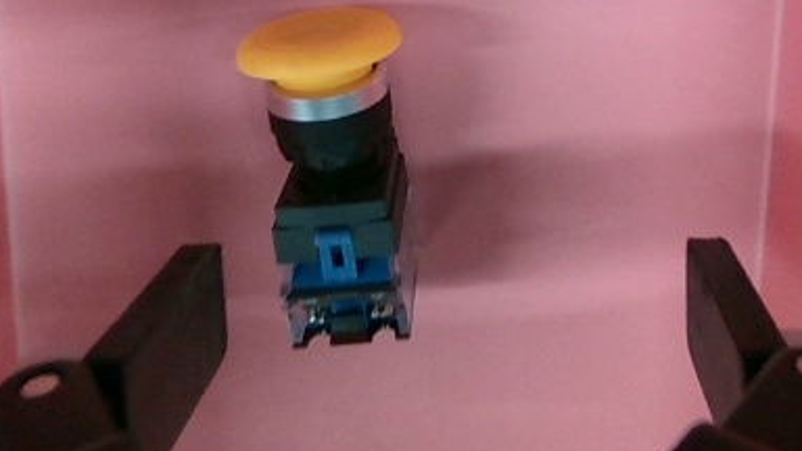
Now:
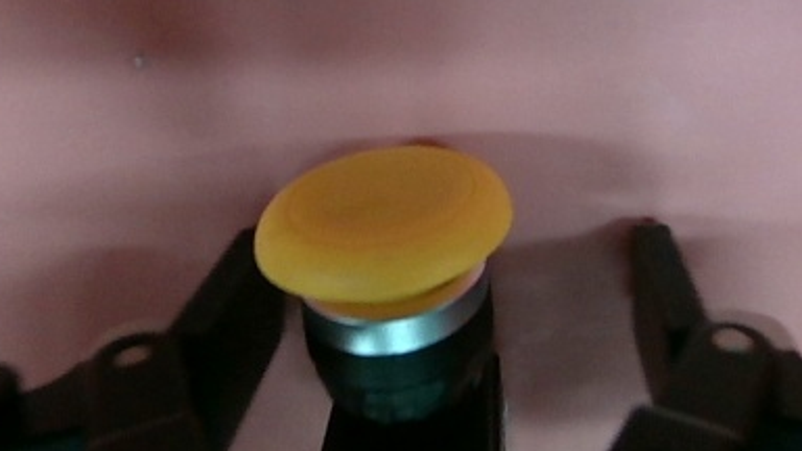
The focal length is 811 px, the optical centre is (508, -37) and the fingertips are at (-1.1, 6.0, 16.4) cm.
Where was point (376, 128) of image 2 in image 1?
out of view
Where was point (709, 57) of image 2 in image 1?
out of view
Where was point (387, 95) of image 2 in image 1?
out of view
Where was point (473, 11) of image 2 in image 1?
out of view
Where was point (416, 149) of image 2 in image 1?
[348, 11]
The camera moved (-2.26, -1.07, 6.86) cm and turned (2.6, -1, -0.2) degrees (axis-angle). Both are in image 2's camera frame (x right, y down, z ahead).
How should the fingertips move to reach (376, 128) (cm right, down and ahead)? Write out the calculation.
In image 1: out of view, so can't triangulate
Depth ≈ 15.3 cm
Right of the camera = (x - centre x) × depth / focal length = (376 - 508) × 15.3 / 811 = -2.5 cm
Down from the camera = (y - centre y) × depth / focal length = (128 - (-37)) × 15.3 / 811 = 3.1 cm
Offset = (right, down, depth) - fingertips = (-2.5, 3.1, 15.3) - (-1.1, 6.0, 16.4) = (-1.4, -2.9, -1.1) cm
Between the fingers? no
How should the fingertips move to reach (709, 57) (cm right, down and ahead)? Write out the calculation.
In image 1: out of view, so can't triangulate
Depth ≈ 15.3 cm
Right of the camera = (x - centre x) × depth / focal length = (709 - 508) × 15.3 / 811 = 3.8 cm
Down from the camera = (y - centre y) × depth / focal length = (57 - (-37)) × 15.3 / 811 = 1.8 cm
Offset = (right, down, depth) - fingertips = (3.8, 1.8, 15.3) - (-1.1, 6.0, 16.4) = (4.9, -4.2, -1.1) cm
Between the fingers? no
